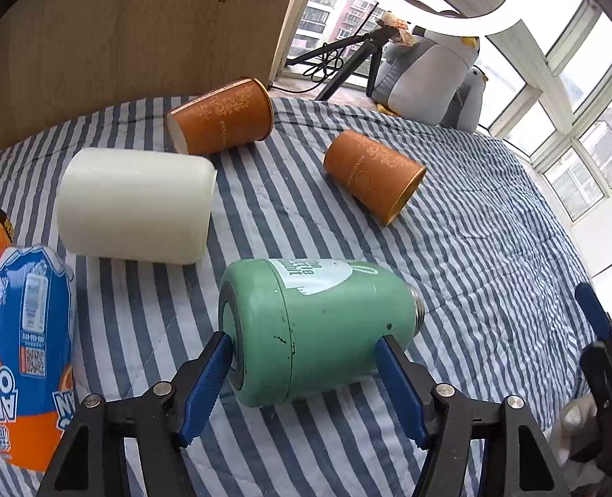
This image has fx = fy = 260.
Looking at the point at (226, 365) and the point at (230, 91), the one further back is the point at (230, 91).
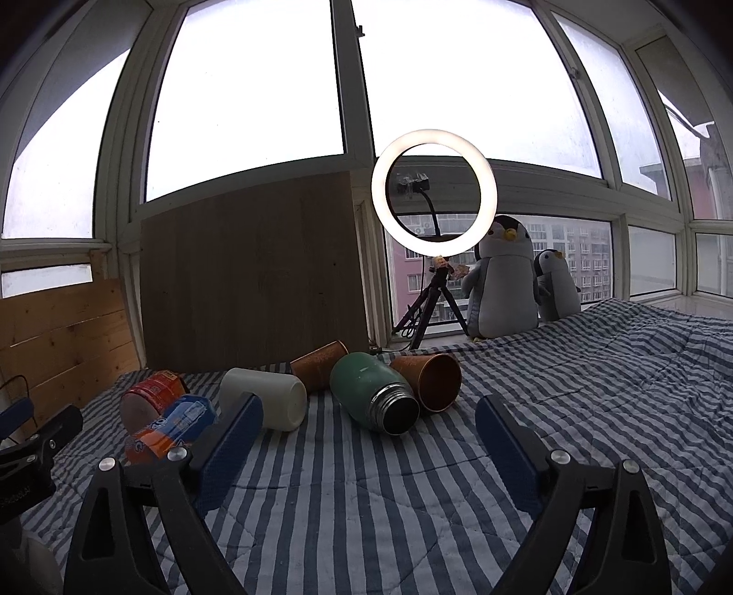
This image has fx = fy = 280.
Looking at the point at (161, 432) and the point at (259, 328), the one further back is the point at (259, 328).
